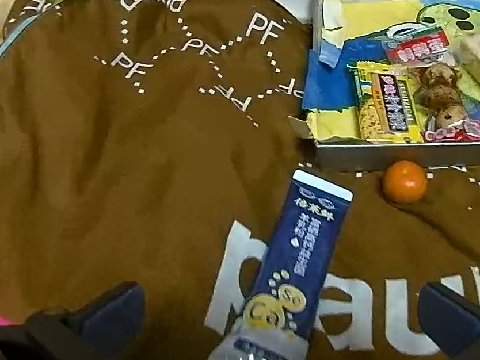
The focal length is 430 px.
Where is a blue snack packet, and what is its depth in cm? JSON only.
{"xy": [261, 357], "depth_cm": 18.5}
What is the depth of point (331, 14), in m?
0.454
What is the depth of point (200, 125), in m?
0.297
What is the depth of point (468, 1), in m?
0.445
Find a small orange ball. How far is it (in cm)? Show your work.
Position in the image: (404, 184)
Opposite edges: (405, 160), (405, 203)
Size in pixels = 203 - 160 = 43 px
Physical size ≈ 3.2 cm
Distance = focal length * physical size / size in pixels = 430 * 3.2 / 43 = 32.0 cm
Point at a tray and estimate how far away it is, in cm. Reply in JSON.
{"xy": [341, 155], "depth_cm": 32.1}
